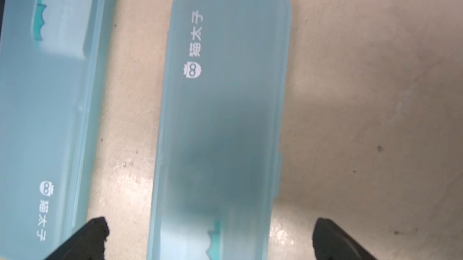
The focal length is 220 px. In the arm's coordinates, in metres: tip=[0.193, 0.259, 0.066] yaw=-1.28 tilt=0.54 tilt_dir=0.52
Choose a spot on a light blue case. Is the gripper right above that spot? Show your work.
Light blue case: at (218, 158)
Spot straight below the gripper: (219, 202)
Gap right in the image ~ -0.001 m
Gap up in the image ~ 0.025 m
Image right, in the arm's axes = (cos(yaw), sin(yaw)) = (cos(-1.28), sin(-1.28)) = (0.287, -0.958)
Image up, in the arm's axes = (-sin(yaw), cos(yaw)) = (0.958, 0.287)
Move = gap right * image right + gap up * image up = -0.001 * (0.287, -0.958) + 0.025 * (0.958, 0.287) = (0.024, 0.008) m
New position = tip + move = (0.193, 0.259) + (0.024, 0.008) = (0.217, 0.267) m
Length of the move = sqrt(0.024**2 + 0.008**2) = 0.025 m
Lined up (within 0.02 m)? 0.025 >= 0.02, so no
